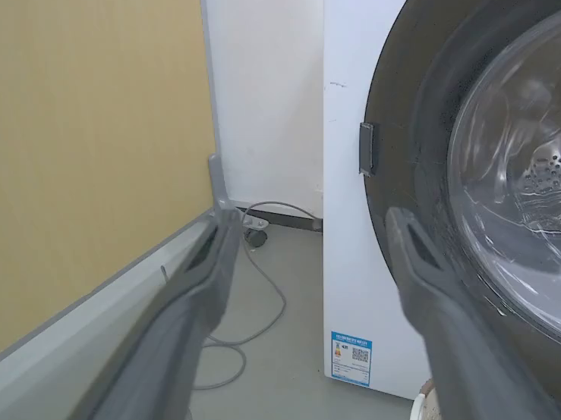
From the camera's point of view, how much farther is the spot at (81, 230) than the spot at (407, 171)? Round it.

About 16 in.

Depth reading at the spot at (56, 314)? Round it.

Maybe 32 in.

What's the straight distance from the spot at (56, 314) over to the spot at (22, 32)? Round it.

Just about 21 in.

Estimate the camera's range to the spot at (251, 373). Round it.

Roughly 29 in.

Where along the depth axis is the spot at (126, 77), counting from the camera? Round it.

33 in, roughly.

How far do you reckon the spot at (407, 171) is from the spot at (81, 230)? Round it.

My estimate is 28 in.

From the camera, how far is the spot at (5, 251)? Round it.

The camera is 28 in from the spot at (5, 251).

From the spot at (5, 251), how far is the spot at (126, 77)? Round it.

My estimate is 16 in.

